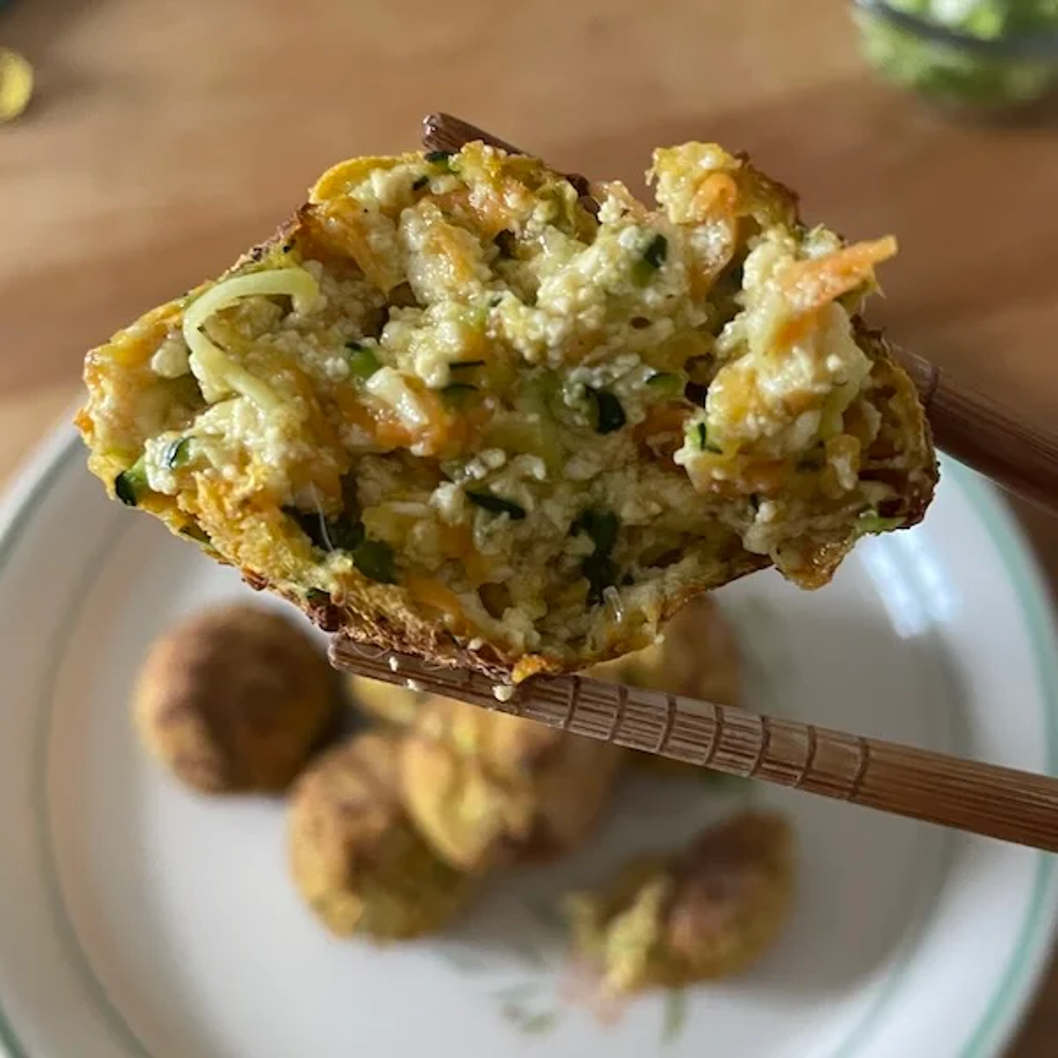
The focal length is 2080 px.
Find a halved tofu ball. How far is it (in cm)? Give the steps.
Pixel: (515, 404)
Edge pixels: (78, 418), (910, 390)
Size in the image = √((910 − 78)² + (418 − 390)²) = 832 px
Real size ≈ 5.0 cm
Distance from the camera = focal length × real size ÷ size in the image = 2080 × 5.0 ÷ 832 = 12.5 cm
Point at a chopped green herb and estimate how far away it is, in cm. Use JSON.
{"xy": [600, 554], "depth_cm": 12.8}
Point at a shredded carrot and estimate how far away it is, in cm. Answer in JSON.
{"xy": [833, 274], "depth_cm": 12.0}
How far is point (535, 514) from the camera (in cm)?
12.7
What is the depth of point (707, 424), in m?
0.12
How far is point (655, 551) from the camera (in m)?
0.13
